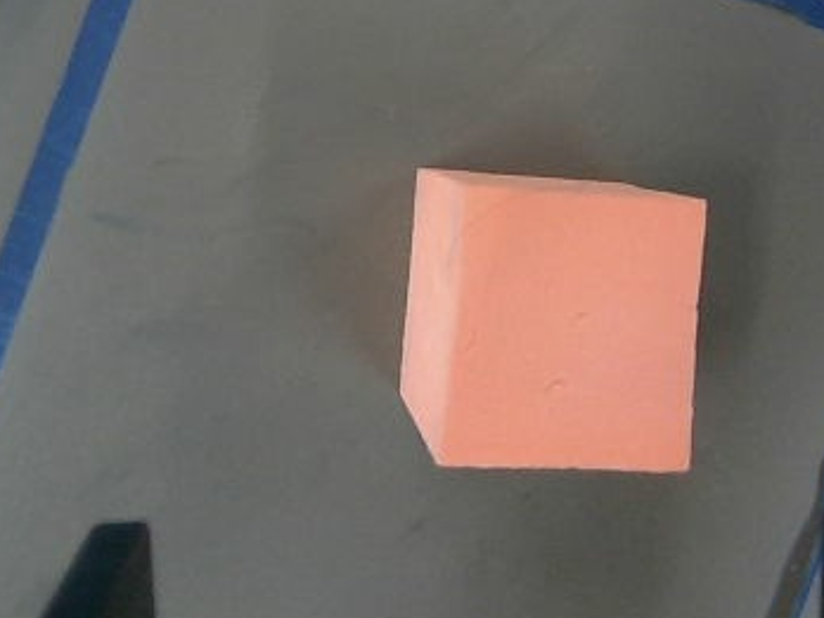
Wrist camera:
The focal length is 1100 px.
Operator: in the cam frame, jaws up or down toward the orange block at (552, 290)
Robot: up
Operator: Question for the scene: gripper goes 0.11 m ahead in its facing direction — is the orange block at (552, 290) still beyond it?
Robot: no
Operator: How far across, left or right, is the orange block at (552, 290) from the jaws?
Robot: right 0.022 m
